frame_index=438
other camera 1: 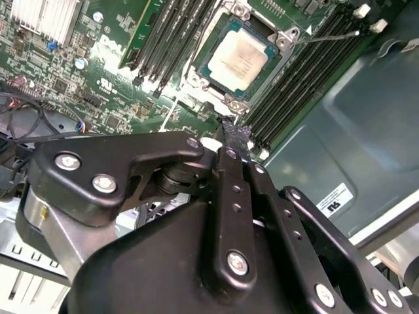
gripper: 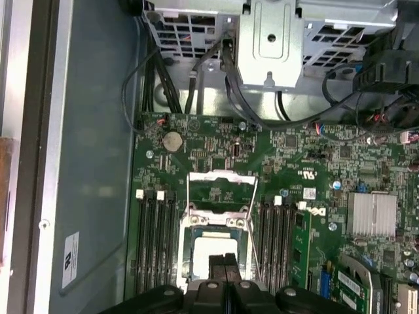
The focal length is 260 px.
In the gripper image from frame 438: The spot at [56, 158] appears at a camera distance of 12.0 centimeters.
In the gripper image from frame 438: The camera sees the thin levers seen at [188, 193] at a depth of 26.0 centimeters.
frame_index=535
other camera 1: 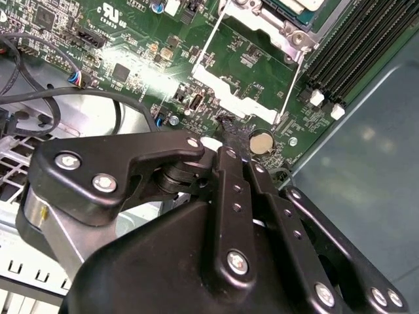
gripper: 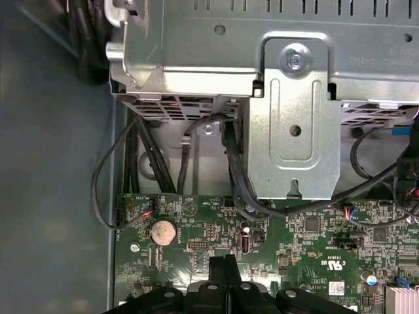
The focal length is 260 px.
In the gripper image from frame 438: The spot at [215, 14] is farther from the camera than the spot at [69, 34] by 7.6 centimeters.
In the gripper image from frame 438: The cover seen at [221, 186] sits 27.0 centimeters from the camera.
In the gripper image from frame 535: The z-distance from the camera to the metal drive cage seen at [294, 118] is 13.4 centimeters.
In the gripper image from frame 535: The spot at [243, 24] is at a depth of 13.5 centimeters.
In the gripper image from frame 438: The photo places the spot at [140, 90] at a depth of 28.4 centimeters.
